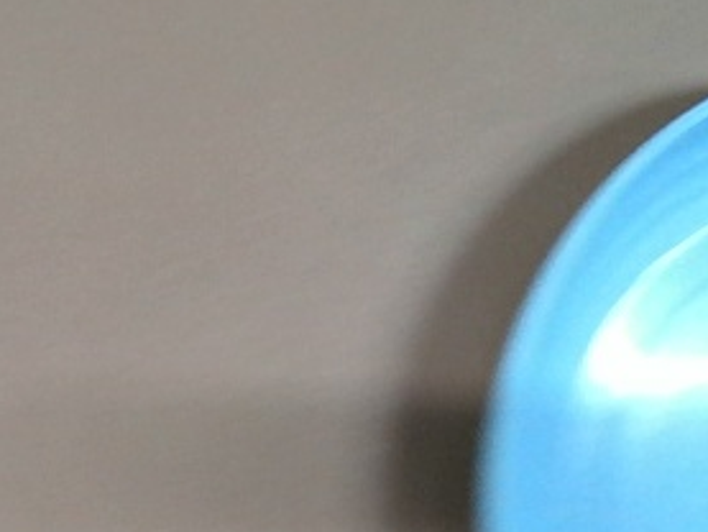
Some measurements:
### Distance of pixel (497, 26) from the lens? Reply in plain English.
I'd say 0.246 m.

### Distance of pixel (274, 459) from the lens? Reply in plain English.
I'd say 0.221 m.

### Distance of pixel (412, 328) from the lens? Reply in plain English.
I'd say 0.233 m.

### Distance of pixel (167, 436) from the lens? Reply in plain English.
I'd say 0.214 m.

### Distance of pixel (131, 484) from the lens? Reply in plain English.
I'd say 0.210 m.

### Distance of pixel (359, 187) from the lens? Reply in plain English.
I'd say 0.232 m.

### Depth of pixel (568, 405) from the viewer? Reply in plain English.
The depth is 0.233 m.

### What's the as-the-crow-flies distance from pixel (412, 328) to pixel (359, 187)? Reply in plain English.
Just about 0.034 m.

